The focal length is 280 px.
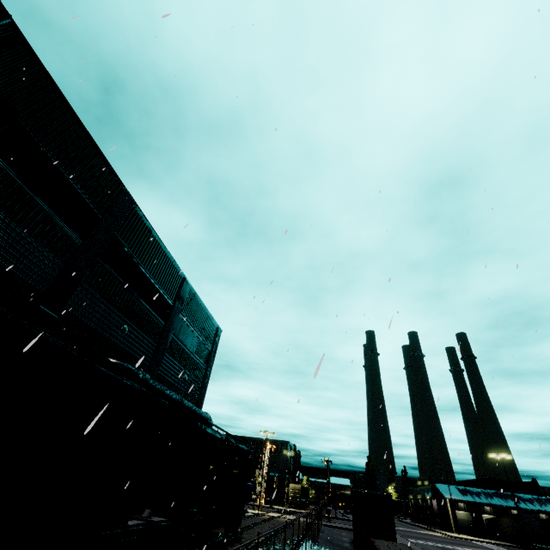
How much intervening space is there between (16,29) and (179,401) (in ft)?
62.2

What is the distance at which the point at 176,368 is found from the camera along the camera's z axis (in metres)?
20.3

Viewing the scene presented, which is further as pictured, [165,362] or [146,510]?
[165,362]

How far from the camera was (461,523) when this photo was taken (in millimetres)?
57812

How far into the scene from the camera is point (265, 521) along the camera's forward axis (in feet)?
94.7

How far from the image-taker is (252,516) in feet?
102

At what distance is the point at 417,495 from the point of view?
76.4 meters

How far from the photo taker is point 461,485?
6134 cm

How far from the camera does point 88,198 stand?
13086mm

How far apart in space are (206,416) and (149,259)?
512 inches

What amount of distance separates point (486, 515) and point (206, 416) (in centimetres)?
7348

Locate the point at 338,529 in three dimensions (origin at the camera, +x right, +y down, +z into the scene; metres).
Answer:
(8.40, 33.88, 36.56)

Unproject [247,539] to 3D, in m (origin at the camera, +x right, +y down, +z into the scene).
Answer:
(-1.87, 18.26, 19.00)

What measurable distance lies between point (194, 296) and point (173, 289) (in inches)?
128

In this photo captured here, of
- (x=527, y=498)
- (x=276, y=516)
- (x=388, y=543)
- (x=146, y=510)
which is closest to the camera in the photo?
(x=146, y=510)

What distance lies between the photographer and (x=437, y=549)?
29625mm

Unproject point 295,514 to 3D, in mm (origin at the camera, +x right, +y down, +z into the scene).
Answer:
(3497, 41449, 47625)

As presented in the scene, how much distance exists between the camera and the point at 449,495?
5703cm

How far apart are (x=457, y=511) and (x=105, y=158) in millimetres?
86754

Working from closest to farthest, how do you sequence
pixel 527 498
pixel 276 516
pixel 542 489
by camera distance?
1. pixel 276 516
2. pixel 527 498
3. pixel 542 489

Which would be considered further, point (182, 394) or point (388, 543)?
point (182, 394)

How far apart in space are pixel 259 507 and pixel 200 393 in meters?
27.0

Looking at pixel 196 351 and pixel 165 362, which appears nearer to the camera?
pixel 165 362
